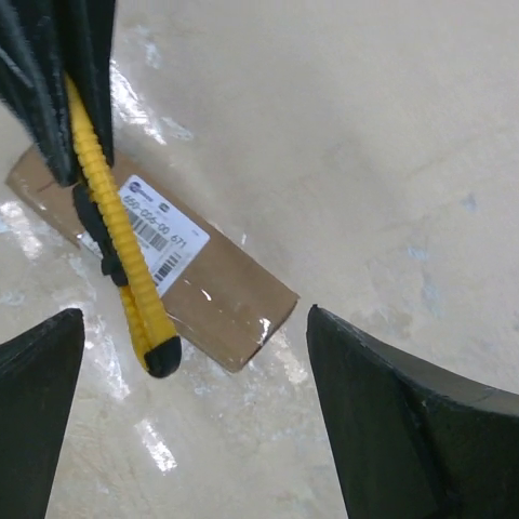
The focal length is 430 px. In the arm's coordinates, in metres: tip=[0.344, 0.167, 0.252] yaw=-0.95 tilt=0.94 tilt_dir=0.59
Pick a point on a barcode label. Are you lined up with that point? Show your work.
Barcode label: pixel (161, 240)
Where the gripper would land if it went straight down: (189, 304)
Offset right in the image ≈ -0.020 m
Offset up in the image ≈ 0.048 m
Image right, in the arm's axes = (cos(yaw), sin(yaw)) = (cos(-0.95), sin(-0.95)) = (0.582, -0.813)
Image up, in the arm's axes = (-sin(yaw), cos(yaw)) = (0.813, 0.582)
Move = offset right * image right + offset up * image up = -0.020 * (0.582, -0.813) + 0.048 * (0.813, 0.582) = (0.027, 0.044) m
Goal = tip + move = (0.344, 0.167) + (0.027, 0.044) = (0.371, 0.211) m
Distance to move = sqrt(0.027^2 + 0.044^2) = 0.052 m
Lined up (within 0.02 m)? 0.052 >= 0.02, so no
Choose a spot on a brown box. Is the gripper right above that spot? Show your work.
Brown box: pixel (226, 305)
Where the gripper would land if it went straight down: (189, 304)
Offset right in the image ≈ 0.028 m
Offset up in the image ≈ 0.000 m
Image right, in the arm's axes = (cos(yaw), sin(yaw)) = (cos(-0.95), sin(-0.95)) = (0.582, -0.813)
Image up, in the arm's axes = (-sin(yaw), cos(yaw)) = (0.813, 0.582)
Move = offset right * image right + offset up * image up = 0.028 * (0.582, -0.813) + 0.000 * (0.813, 0.582) = (0.016, -0.023) m
Goal = tip + move = (0.344, 0.167) + (0.016, -0.023) = (0.360, 0.144) m
Distance to move = sqrt(0.016^2 + (-0.023)^2) = 0.028 m
Lined up (within 0.02 m)? 0.028 >= 0.02, so no
